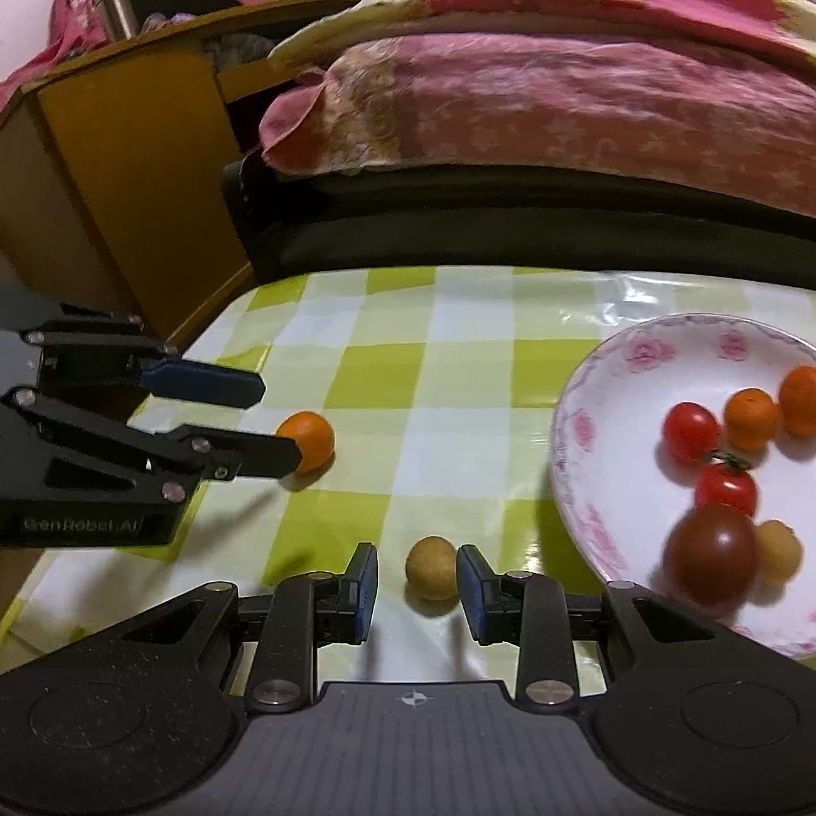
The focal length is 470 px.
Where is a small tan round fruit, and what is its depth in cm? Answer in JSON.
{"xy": [431, 569], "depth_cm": 18.5}
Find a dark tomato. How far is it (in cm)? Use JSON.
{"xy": [710, 553], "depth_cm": 13.3}
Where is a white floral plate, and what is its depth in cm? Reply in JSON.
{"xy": [621, 352], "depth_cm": 22.3}
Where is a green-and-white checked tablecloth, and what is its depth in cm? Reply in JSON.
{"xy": [445, 352], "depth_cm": 29.3}
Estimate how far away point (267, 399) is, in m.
0.300
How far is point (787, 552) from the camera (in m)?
0.137
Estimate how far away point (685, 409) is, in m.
0.190
